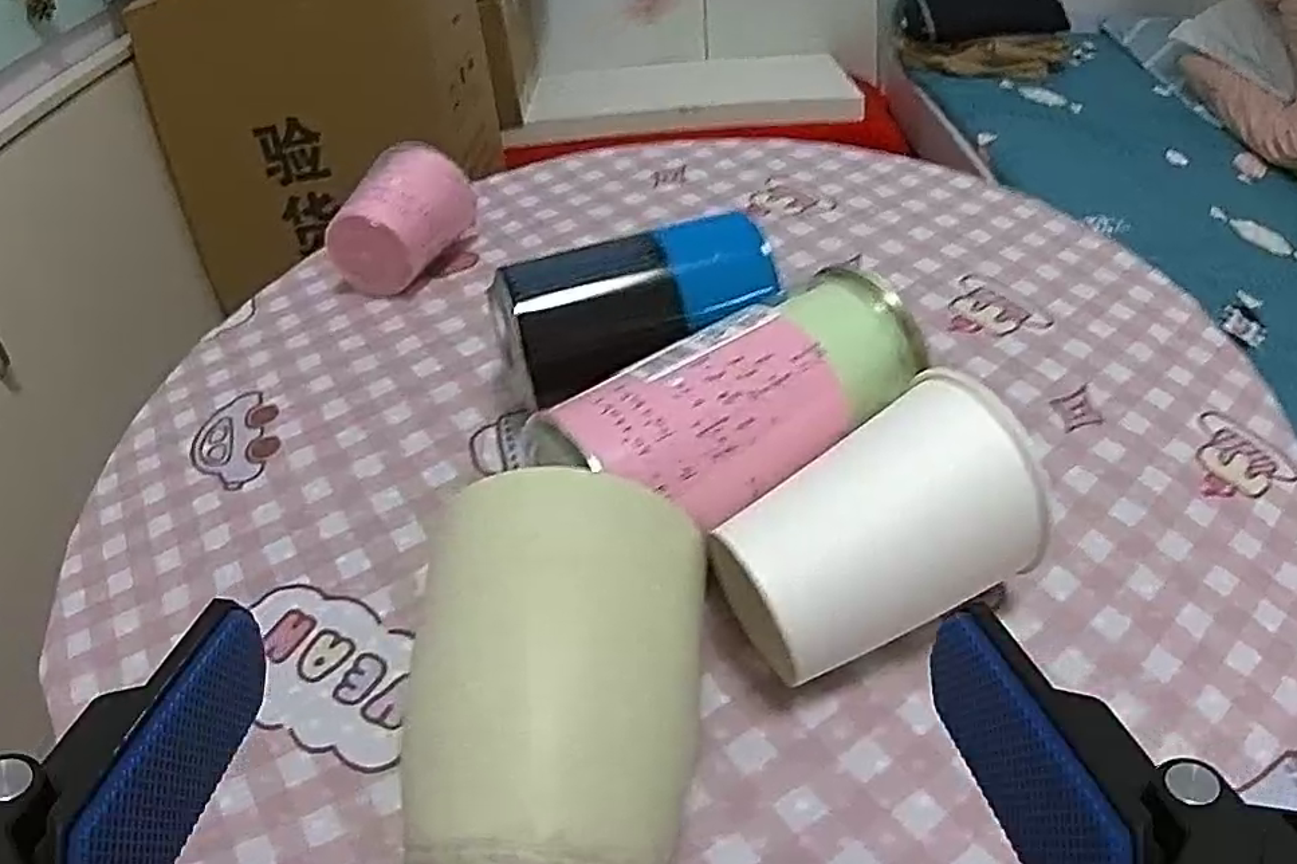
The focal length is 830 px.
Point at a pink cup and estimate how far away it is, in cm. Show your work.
Pixel: (409, 208)
Endpoints: (342, 276), (453, 164)
Apparent span = sqrt((453 - 342)^2 + (276 - 164)^2) = 158 px
Actual span ≈ 8.6 cm
Distance = focal length * actual span / apparent span = 830 * 8.6 / 158 = 45.2 cm
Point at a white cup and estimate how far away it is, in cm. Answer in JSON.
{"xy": [551, 680], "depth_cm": 17.4}
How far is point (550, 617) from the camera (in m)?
0.184
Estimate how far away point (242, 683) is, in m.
0.101
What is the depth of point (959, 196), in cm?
45.4
